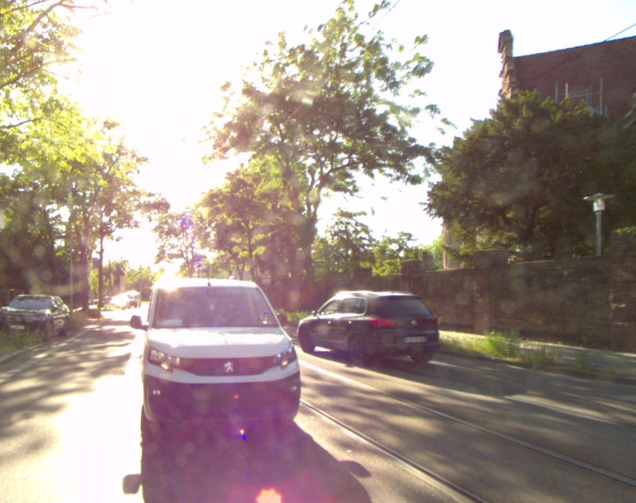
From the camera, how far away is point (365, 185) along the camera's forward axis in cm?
2588

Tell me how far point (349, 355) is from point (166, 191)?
3727 cm

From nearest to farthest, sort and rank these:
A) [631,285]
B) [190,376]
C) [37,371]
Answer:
1. [190,376]
2. [37,371]
3. [631,285]

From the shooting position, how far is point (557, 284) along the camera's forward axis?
14.8 meters

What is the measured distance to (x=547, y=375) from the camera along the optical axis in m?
10.6

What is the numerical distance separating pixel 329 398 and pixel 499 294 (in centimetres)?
1056

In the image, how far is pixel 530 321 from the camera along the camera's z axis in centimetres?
1557

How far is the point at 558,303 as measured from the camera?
14740 millimetres

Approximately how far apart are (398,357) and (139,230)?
37.9 metres

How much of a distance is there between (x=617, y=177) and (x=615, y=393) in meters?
12.6

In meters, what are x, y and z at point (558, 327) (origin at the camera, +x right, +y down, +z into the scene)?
(6.15, 2.14, 14.66)

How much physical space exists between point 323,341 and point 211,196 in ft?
71.9

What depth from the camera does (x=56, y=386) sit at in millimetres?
8003

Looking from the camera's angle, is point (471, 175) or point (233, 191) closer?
point (471, 175)

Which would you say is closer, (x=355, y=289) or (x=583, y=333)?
(x=583, y=333)

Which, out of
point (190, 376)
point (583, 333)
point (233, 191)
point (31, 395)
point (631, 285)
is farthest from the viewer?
point (233, 191)

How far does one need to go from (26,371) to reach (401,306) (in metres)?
8.26

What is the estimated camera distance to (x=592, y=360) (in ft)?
40.2

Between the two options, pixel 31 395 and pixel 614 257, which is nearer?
pixel 31 395

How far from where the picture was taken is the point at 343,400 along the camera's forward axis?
7640 millimetres

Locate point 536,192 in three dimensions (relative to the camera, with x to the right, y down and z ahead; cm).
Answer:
(752, -201, 2026)

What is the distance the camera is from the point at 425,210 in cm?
2546

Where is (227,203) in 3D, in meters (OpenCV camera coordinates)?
(-6.91, -3.46, 34.84)
